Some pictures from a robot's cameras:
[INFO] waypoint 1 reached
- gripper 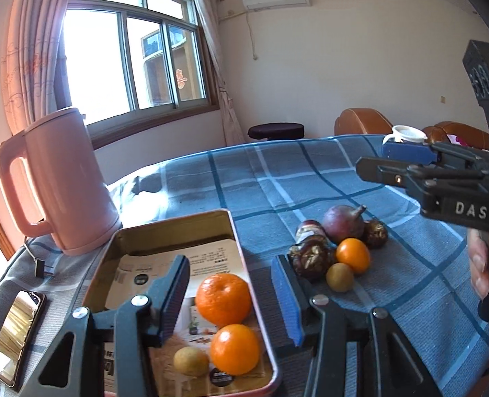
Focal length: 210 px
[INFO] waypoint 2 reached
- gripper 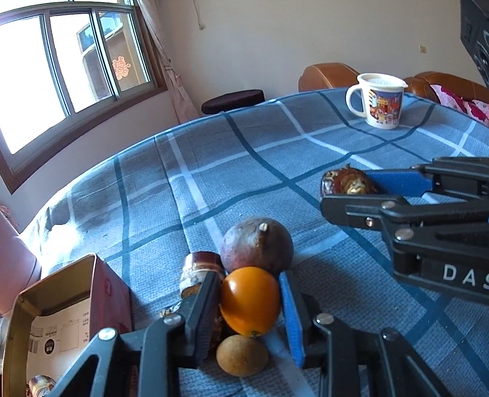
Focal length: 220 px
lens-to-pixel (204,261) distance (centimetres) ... 14.7
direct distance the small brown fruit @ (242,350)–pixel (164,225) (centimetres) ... 17.5
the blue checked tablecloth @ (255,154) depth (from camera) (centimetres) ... 33.4
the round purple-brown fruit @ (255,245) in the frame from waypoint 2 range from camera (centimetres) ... 13.2
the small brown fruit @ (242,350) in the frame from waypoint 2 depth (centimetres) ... 9.9
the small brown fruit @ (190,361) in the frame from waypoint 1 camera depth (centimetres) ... 10.7
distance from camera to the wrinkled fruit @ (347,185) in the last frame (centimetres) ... 12.6
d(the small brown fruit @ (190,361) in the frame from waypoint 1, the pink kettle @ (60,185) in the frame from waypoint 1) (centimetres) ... 29.6
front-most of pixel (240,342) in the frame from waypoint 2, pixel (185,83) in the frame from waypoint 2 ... pixel (240,342) in the frame from waypoint 2
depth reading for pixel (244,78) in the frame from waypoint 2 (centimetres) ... 216.5
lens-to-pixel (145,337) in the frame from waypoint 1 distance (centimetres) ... 5.8
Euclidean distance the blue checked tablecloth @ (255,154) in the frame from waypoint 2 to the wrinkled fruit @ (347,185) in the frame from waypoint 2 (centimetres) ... 22.1
